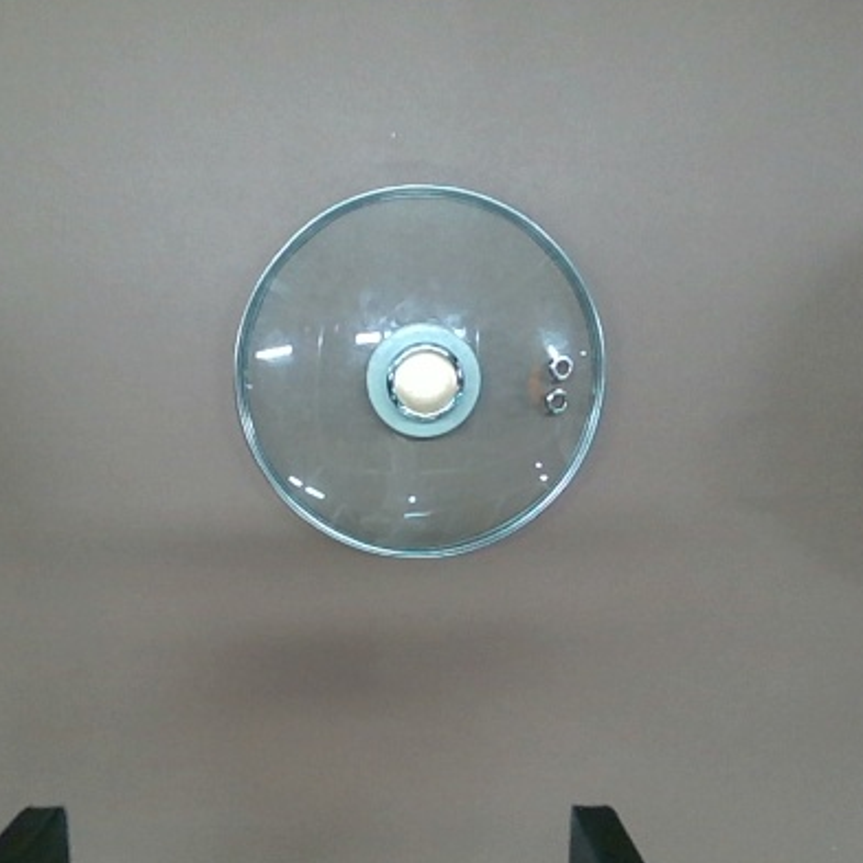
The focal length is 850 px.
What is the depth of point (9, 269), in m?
0.542
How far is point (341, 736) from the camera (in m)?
0.602
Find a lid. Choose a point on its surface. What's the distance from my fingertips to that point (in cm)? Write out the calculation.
Where the fingertips would meet: at (322, 825), depth: about 16.4 cm
Lid: at (420, 341), depth: about 53.8 cm
Ahead = object depth - fingertip depth = 53.8 - 16.4 = 37.4 cm
Right of the fingertips: about 3.9 cm
Down from the fingertips: about -16.5 cm
Straight-line distance = sqrt(ahead^2 + right^2 + down^2) = sqrt(37.4^2 + 3.9^2 + (-16.5)^2) = 41.1 cm
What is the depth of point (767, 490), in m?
0.567
